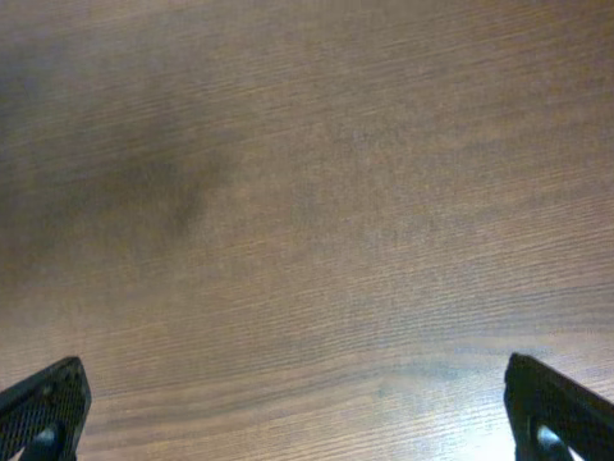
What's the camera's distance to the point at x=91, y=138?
About 262 millimetres.
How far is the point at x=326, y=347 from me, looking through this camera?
About 246 millimetres.
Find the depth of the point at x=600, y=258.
About 258 millimetres.
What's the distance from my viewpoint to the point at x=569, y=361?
About 248 millimetres.
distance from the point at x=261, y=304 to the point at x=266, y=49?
About 166 millimetres.
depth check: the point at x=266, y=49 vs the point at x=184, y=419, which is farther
The point at x=266, y=49.
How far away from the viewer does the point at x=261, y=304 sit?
About 248 millimetres.
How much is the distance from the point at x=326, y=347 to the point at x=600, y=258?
About 174 millimetres.
